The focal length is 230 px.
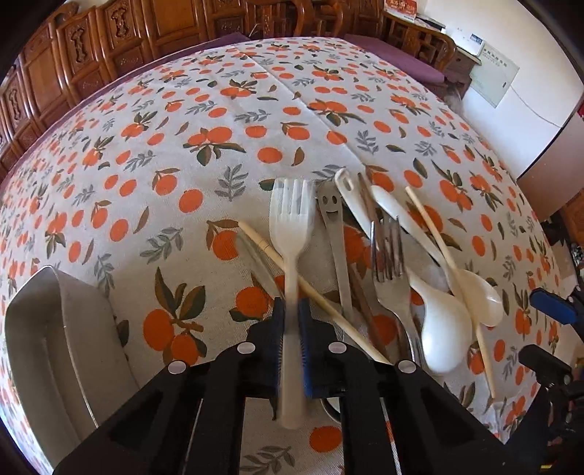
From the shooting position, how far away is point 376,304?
0.138m

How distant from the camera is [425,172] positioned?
0.190 m

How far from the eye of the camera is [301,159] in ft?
0.596

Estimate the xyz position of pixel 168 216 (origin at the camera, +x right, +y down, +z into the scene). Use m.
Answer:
(-0.095, -0.025, 0.154)

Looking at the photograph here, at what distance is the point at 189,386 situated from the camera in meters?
0.061

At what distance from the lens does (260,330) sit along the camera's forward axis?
0.306 ft

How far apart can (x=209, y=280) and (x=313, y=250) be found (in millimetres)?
71

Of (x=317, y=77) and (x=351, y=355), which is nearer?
(x=351, y=355)

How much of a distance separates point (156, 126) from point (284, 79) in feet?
0.592

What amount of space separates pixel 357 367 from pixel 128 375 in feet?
0.460

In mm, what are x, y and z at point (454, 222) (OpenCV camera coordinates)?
(152, -24, 169)

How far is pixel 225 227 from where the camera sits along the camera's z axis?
0.153 metres

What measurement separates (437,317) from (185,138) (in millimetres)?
263

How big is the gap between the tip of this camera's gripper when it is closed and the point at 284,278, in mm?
19

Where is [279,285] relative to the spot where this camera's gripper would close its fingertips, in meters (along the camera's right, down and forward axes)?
(-0.008, -0.012, 0.009)

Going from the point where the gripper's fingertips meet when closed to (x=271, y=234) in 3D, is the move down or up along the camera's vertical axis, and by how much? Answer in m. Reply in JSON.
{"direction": "up", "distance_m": 0.044}

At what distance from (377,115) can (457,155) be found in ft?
0.389

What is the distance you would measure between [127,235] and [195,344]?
104 millimetres

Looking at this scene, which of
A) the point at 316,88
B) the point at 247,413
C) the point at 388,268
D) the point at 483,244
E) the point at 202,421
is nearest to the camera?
the point at 202,421

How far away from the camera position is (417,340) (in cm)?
11.8

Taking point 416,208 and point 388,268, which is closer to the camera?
point 388,268

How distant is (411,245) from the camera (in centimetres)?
15.6

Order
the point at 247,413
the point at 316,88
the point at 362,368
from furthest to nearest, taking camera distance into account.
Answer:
the point at 316,88, the point at 247,413, the point at 362,368

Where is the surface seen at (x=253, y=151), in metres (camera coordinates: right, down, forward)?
(-0.033, -0.085, 0.183)

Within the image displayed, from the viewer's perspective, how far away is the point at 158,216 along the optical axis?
0.153 metres

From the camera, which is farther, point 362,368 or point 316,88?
point 316,88

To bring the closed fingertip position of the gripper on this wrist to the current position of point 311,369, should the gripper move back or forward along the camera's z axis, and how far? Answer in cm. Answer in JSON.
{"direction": "back", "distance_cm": 5.8}
